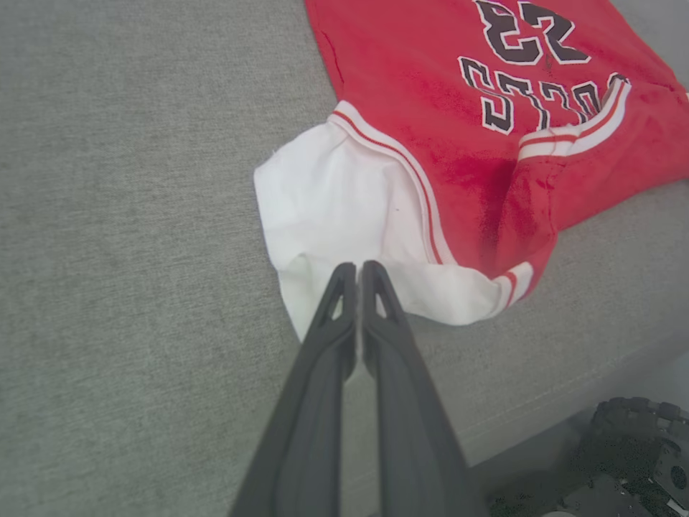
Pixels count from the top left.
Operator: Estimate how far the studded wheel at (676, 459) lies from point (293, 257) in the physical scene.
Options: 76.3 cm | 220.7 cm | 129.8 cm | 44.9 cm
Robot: 44.9 cm
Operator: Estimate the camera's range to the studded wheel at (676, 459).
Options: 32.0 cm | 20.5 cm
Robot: 32.0 cm
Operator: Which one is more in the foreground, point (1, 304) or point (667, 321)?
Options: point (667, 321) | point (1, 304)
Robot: point (1, 304)
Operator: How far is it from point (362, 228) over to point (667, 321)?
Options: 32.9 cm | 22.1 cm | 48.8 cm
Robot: 22.1 cm
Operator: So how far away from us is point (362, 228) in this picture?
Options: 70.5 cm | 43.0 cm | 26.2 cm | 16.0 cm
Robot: 16.0 cm
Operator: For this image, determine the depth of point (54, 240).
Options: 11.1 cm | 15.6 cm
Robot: 15.6 cm
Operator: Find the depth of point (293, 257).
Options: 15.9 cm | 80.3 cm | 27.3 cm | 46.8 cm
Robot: 15.9 cm
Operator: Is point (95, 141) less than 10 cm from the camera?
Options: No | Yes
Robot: No
